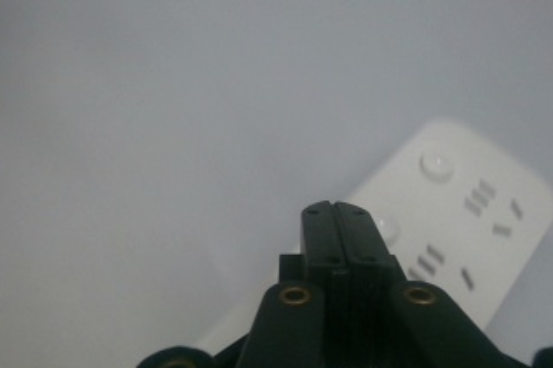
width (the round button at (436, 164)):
0.6 inches
